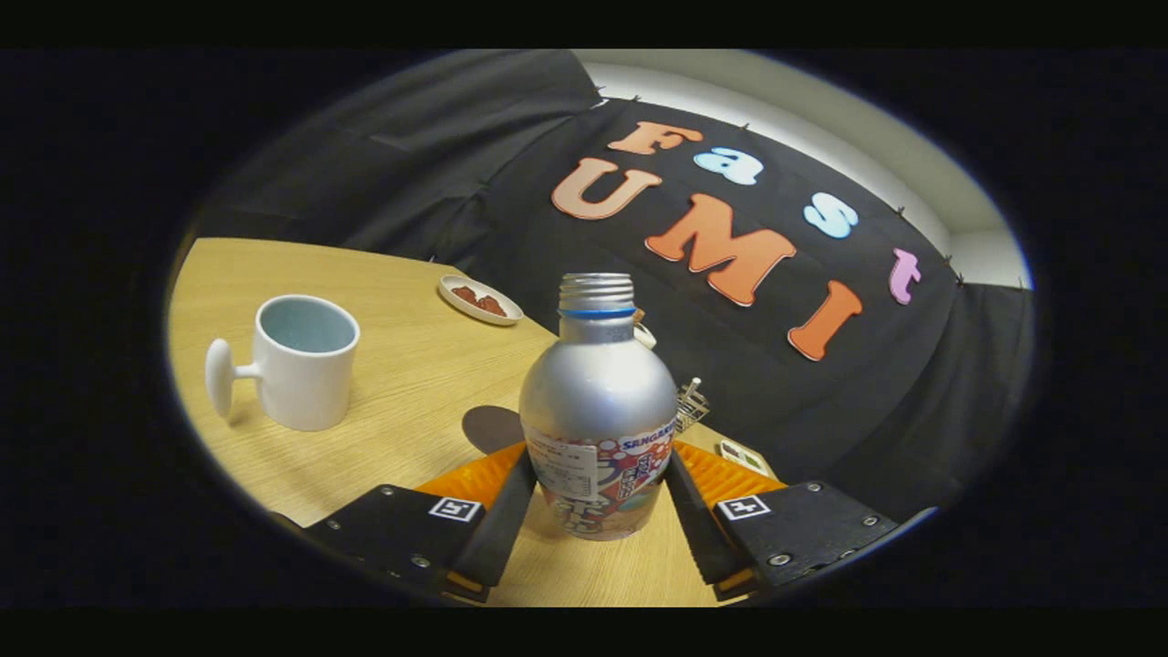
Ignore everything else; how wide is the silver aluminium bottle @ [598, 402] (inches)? 2.3 inches wide.
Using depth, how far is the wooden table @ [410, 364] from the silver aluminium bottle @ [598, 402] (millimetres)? Looks like 304 millimetres.
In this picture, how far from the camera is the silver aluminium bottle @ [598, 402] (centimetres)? It's about 9.5 centimetres away.
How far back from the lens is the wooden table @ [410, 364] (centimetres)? Its depth is about 30.7 centimetres.
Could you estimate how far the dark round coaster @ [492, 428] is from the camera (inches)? 12.0 inches.
